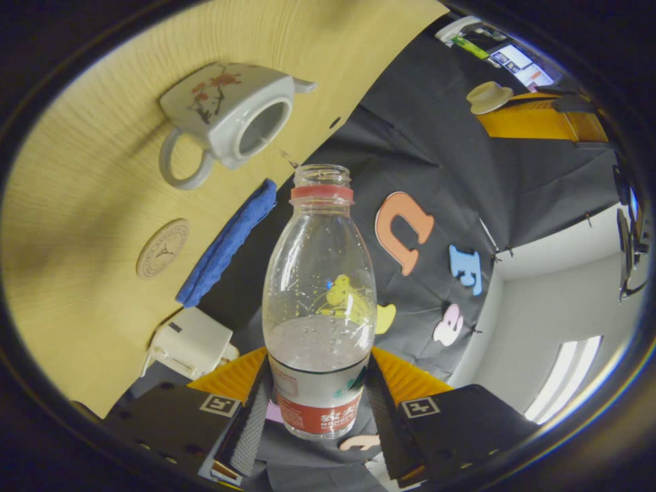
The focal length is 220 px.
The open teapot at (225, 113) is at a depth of 7.3 centimetres.
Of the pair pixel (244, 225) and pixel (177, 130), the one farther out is pixel (244, 225).
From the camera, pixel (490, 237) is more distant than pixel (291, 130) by 82.4 centimetres.
